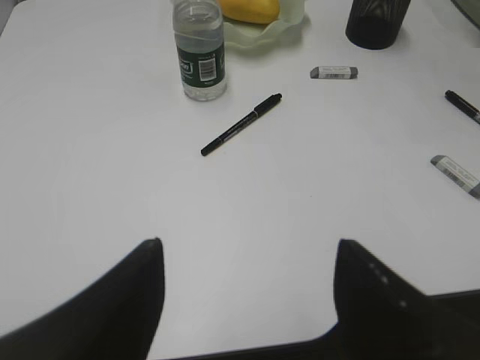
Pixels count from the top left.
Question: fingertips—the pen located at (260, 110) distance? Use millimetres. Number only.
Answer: 374

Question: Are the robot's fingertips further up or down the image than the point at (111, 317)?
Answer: up

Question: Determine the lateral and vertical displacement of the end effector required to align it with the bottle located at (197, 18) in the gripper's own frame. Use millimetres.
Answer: left by 53; up by 82

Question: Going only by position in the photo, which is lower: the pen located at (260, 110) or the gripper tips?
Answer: the gripper tips

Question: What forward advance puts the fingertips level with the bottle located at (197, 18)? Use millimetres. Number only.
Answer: 348

